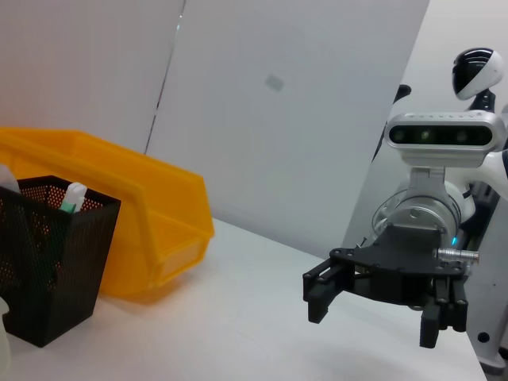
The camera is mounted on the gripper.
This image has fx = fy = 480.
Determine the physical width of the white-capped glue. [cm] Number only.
1.4

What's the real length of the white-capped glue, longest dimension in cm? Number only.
2.3

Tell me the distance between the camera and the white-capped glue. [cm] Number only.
35.0

